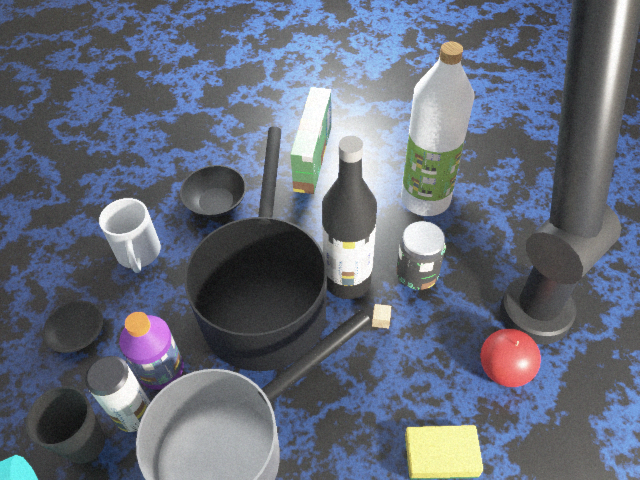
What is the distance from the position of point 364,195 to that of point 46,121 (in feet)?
2.488

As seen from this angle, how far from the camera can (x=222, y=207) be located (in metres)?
1.090

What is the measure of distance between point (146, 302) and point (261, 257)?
0.194 metres

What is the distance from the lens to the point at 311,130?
1071 millimetres

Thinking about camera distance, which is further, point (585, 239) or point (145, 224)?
point (145, 224)

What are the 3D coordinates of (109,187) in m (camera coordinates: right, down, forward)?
(-0.382, -0.095, 1.129)

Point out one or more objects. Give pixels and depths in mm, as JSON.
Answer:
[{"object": "pot", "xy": [259, 284], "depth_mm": 993}, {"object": "cup", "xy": [63, 422], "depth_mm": 832}]

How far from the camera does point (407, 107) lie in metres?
1.240

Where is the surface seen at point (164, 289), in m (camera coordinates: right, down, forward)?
(-0.249, 0.079, 0.996)

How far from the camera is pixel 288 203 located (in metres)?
1.098

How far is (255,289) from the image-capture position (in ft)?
3.239

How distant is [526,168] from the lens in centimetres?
113.5

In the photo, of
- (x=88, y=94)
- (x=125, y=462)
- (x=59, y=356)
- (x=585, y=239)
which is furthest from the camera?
(x=88, y=94)

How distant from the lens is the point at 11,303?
986 millimetres

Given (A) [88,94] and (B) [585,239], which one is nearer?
(B) [585,239]

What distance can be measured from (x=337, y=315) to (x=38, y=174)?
2.061 ft

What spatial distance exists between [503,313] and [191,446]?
49.0 cm

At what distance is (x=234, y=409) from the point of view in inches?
34.24
